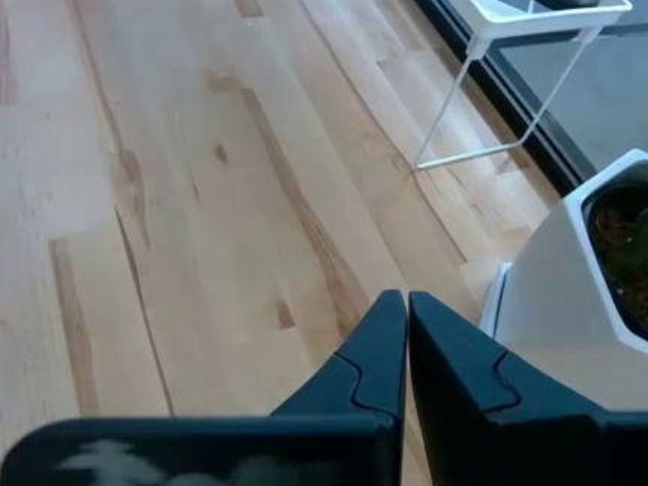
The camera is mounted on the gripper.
Q: Which of these two is further from the camera: the point at (512, 392), the point at (614, 228)?
A: point at (614, 228)
Q: distance camera the point at (518, 171)
Answer in millimeters. No need to be exact. Digits only.
A: 436
Q: What is the distance between the camera and the point at (27, 143), in millimeters? No need to be exact. Digits only.
A: 373
Q: Out of the point at (17, 179) and the point at (576, 357), which is closer in?
A: point at (576, 357)
Q: At what distance from the camera does the point at (249, 368) appear, in millimeters? No need to be exact. Digits only.
A: 311
Q: What's the distance between the point at (518, 171) and the point at (576, 357), in millimeters? No need to be exact. Digits only.
A: 241
